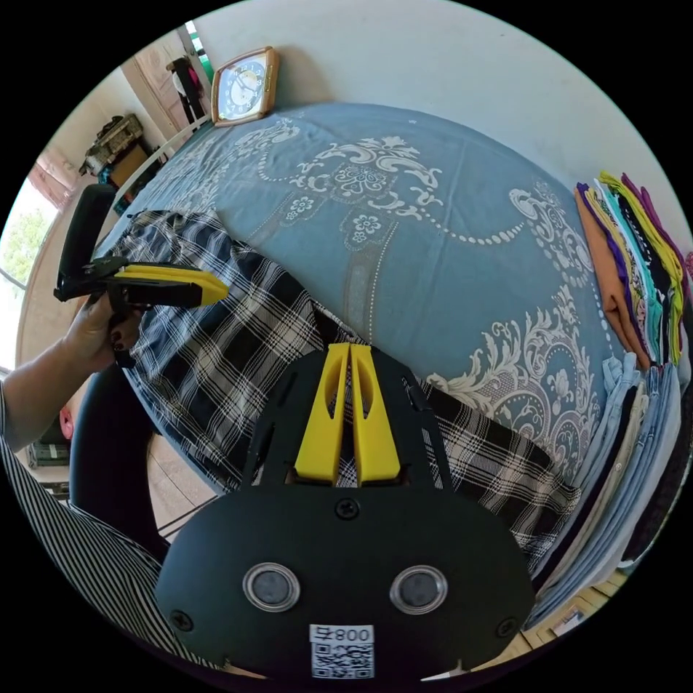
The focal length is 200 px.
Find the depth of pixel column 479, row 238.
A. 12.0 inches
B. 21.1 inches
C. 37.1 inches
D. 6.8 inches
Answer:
A. 12.0 inches
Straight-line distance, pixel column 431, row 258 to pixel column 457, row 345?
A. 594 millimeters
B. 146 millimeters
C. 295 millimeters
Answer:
B. 146 millimeters
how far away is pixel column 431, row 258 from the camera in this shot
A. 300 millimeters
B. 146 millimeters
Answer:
A. 300 millimeters
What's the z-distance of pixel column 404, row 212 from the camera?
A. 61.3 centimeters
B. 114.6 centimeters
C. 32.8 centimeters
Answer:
C. 32.8 centimeters
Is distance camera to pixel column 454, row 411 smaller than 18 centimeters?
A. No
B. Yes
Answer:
A. No
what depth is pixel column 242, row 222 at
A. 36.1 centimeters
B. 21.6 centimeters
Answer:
A. 36.1 centimeters
